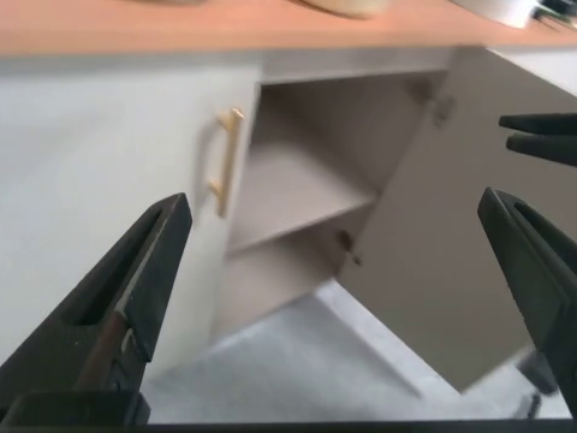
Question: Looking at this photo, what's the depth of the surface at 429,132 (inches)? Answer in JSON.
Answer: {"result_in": 27}

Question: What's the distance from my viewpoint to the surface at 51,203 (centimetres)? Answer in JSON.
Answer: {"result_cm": 35}

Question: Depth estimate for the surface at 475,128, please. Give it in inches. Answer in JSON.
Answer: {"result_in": 25}

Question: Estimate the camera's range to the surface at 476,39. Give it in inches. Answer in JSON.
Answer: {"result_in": 21}

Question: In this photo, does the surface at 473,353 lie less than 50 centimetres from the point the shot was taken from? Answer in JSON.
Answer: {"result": false}

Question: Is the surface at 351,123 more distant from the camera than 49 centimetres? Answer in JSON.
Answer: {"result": true}

